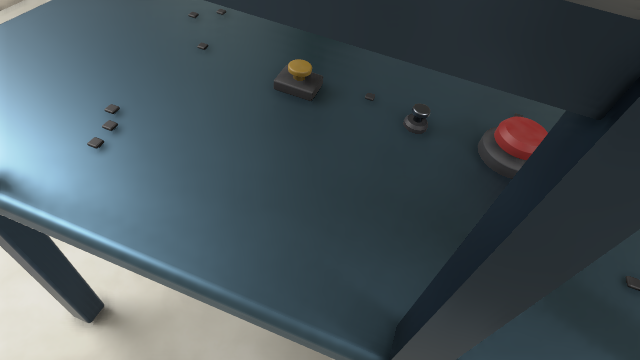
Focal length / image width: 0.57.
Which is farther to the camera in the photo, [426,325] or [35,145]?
[35,145]

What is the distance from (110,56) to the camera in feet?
2.308

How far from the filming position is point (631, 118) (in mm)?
143

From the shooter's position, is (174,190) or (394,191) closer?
(174,190)

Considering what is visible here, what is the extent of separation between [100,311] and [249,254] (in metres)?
1.009

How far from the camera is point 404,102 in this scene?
0.720m

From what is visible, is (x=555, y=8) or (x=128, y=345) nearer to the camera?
(x=555, y=8)

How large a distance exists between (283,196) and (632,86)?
0.436 meters

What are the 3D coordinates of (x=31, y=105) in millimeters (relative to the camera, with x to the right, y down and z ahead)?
(-461, -119, 596)

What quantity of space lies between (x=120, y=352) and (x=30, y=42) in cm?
89.8

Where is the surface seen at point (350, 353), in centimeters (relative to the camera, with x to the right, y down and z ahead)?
(3.4, 19.3, 41.6)

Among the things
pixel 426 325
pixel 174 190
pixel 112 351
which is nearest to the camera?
pixel 426 325

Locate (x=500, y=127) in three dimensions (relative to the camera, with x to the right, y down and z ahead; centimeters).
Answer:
(29.9, -8.7, 61.8)

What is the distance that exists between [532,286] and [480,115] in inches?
21.84

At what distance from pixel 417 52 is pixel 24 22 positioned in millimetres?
893

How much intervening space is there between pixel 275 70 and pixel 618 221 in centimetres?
65.0

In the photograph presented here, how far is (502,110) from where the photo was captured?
741 mm

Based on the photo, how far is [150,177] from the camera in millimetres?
532

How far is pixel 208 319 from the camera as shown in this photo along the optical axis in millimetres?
1229

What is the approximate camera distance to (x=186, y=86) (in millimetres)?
673

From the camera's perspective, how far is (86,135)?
1.868 feet

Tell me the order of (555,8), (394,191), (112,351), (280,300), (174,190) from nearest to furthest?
(555,8) → (280,300) → (174,190) → (394,191) → (112,351)

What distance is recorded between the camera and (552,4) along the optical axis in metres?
0.135
